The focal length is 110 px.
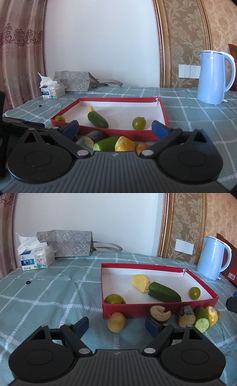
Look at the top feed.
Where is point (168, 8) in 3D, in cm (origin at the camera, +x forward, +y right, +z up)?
(52.9, 37.6, 59.6)

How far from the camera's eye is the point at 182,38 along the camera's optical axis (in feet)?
1.875

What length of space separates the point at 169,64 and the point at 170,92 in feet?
0.707

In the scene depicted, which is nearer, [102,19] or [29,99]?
[102,19]

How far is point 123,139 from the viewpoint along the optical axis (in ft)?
0.629

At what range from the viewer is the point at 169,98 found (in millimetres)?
469

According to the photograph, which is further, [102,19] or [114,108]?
[102,19]

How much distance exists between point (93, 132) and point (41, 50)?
1.327m

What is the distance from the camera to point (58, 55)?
1042mm

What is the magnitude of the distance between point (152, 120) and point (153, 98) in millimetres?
105

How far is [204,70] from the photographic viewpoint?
0.368 metres

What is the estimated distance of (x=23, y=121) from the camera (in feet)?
0.678

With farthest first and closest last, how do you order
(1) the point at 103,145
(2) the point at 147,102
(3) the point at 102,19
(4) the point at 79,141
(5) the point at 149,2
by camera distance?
(3) the point at 102,19, (5) the point at 149,2, (2) the point at 147,102, (4) the point at 79,141, (1) the point at 103,145

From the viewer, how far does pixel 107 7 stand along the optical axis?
0.739 meters

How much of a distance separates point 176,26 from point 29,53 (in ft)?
4.558

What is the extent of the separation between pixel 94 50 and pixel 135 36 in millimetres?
369

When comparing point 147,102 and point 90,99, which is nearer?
point 147,102

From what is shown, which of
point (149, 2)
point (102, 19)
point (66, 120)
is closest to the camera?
point (66, 120)

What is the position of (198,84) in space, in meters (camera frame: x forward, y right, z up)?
(0.425, 0.410, 0.046)

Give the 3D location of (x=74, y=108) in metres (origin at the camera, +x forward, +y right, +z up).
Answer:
(0.406, -0.156, -0.056)

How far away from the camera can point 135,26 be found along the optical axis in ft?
2.400

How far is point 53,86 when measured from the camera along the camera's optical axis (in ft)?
1.855

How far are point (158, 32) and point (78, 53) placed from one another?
28.03 inches
